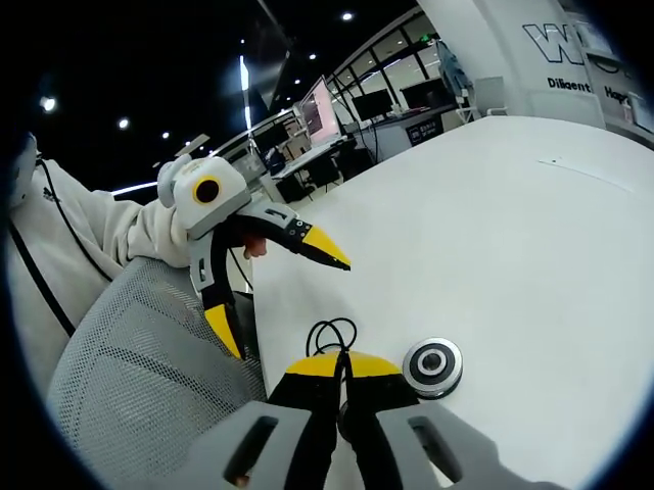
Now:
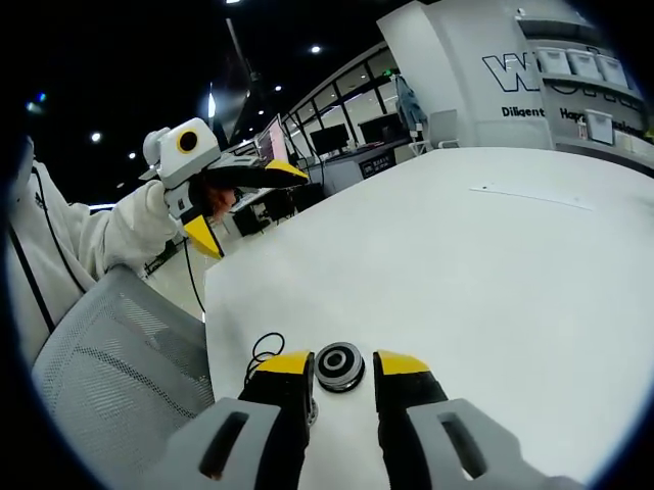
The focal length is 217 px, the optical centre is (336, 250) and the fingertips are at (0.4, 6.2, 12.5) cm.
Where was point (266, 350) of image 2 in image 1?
[333, 341]
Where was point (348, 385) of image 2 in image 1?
[443, 392]
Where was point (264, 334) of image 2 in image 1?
[327, 319]
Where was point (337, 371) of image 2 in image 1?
[435, 376]
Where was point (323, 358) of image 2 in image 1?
[416, 359]
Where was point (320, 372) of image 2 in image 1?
[412, 376]
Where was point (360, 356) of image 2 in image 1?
[461, 357]
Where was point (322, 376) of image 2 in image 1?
[414, 381]
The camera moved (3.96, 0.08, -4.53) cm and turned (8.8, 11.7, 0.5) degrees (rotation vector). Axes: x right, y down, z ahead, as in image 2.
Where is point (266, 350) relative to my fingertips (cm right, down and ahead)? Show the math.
Match in image 1: (333, 341)
Lens distortion: too large to triangulate
Estimated depth: about 22.1 cm
Right of the camera: about -8.1 cm
Down from the camera: about 11.5 cm
From the fingertips = (right, down, depth) - fingertips = (-8.1, 11.5, 22.1) - (0.4, 6.2, 12.5) = (-8.5, 5.3, 9.6) cm
Would closing now pinch that exact spot? no
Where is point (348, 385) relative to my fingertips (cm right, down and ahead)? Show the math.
Match in image 1: (443, 392)
Lens distortion: too large to triangulate
Estimated depth: about 14.7 cm
Right of the camera: about 1.0 cm
Down from the camera: about 10.6 cm
From the fingertips = (right, down, depth) - fingertips = (1.0, 10.6, 14.7) - (0.4, 6.2, 12.5) = (0.6, 4.4, 2.2) cm
Would closing now pinch that exact spot? no
